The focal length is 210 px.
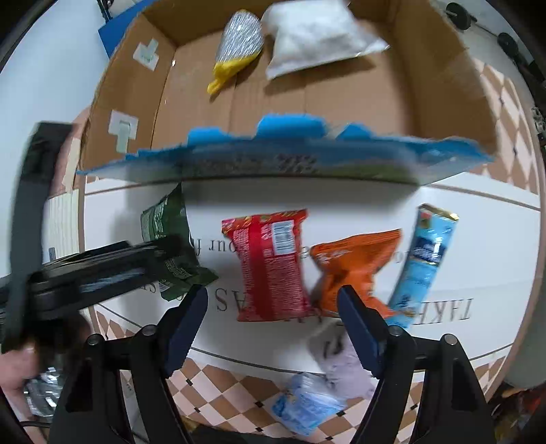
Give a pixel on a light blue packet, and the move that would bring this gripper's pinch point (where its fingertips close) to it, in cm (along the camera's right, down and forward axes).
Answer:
(425,259), offset (14.2, -1.1, 2.8)

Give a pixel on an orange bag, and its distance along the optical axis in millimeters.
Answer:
(351,266), 173 millimeters

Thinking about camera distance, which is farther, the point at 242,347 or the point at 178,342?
the point at 242,347

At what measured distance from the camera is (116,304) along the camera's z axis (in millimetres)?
283

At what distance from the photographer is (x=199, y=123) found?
0.217 meters

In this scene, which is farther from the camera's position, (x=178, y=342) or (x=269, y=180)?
(x=269, y=180)

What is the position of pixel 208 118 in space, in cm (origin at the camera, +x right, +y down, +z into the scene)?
(-7.4, -13.3, 21.3)

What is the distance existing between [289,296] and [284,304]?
0.011 m

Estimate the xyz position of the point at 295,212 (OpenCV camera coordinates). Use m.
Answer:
(0.023, -0.019, 0.197)

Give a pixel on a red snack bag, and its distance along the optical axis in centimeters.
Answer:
(271, 266), 19.6 centimeters

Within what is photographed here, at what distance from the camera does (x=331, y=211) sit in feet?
0.627

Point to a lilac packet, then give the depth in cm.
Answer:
[345, 365], 19.5 cm

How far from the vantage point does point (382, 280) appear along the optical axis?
0.183 metres

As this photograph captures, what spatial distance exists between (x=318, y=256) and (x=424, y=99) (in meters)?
0.177

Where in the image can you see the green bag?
[163,222]

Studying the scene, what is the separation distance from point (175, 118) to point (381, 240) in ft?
0.906

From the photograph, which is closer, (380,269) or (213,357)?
(380,269)

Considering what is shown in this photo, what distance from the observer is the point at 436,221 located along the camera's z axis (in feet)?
0.497

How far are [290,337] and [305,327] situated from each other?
2.1 centimetres

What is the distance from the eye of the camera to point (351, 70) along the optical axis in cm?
16.6

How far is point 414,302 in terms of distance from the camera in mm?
164

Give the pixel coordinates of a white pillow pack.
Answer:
(317, 38)

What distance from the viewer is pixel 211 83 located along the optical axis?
0.679ft
